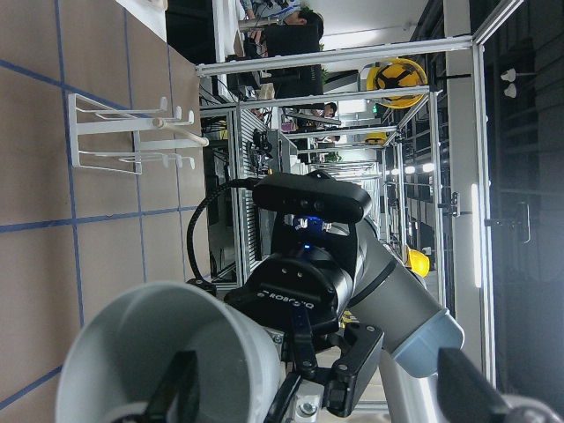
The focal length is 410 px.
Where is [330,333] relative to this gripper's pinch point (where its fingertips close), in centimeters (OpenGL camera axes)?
(1.7, -2.1, -10.4)

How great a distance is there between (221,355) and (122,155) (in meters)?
0.79

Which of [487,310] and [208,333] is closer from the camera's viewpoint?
[208,333]

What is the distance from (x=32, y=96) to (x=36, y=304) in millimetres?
323

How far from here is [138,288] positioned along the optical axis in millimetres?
142

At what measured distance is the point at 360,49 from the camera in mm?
1335

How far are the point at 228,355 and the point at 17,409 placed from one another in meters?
0.57

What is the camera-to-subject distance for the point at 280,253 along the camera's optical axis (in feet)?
1.00

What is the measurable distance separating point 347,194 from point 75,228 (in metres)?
0.61

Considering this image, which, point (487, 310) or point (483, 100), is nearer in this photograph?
point (483, 100)

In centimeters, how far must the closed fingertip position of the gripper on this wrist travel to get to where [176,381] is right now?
5.8

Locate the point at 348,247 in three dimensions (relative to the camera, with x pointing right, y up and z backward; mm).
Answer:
(47, -25, -301)

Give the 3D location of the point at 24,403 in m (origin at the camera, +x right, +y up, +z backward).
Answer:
(-0.381, -0.278, -0.594)

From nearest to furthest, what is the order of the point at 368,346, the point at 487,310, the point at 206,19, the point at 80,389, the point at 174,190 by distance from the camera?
the point at 80,389 < the point at 368,346 < the point at 174,190 < the point at 487,310 < the point at 206,19

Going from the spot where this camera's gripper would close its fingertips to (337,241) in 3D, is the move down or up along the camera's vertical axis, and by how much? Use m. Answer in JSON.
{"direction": "up", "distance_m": 0.037}

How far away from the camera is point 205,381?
0.667 ft

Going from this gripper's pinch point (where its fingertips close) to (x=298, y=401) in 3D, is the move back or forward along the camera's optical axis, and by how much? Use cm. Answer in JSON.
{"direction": "forward", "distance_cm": 4.5}

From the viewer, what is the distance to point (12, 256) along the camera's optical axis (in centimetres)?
58.7

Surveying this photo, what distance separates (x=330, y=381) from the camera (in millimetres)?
218

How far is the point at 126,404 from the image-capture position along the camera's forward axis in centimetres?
16.2

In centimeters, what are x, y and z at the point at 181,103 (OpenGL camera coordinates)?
(-31.4, 33.3, -124.2)

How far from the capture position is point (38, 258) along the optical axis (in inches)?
25.01

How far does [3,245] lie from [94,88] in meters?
0.37

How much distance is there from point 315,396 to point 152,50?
1055 millimetres

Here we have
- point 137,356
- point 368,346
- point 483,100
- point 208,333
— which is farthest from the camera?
point 483,100

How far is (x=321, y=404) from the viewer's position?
20.8cm
